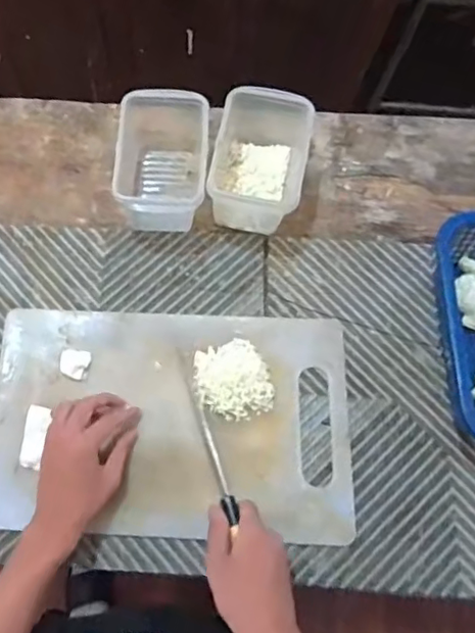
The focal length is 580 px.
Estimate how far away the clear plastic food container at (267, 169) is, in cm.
71.4
